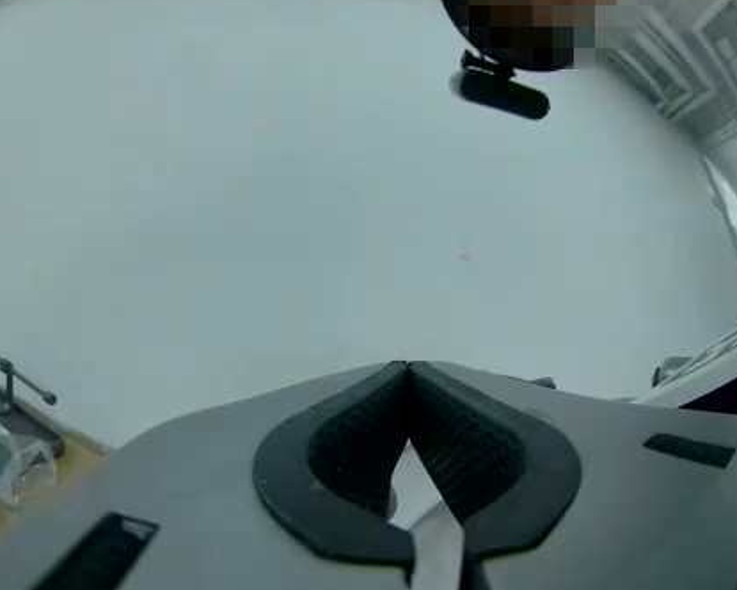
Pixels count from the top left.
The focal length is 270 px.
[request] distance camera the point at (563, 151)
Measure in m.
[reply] 0.635
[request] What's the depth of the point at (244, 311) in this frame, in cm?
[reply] 40.2
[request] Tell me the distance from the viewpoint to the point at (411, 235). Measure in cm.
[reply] 48.1
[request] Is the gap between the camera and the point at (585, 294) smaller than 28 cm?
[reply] nope
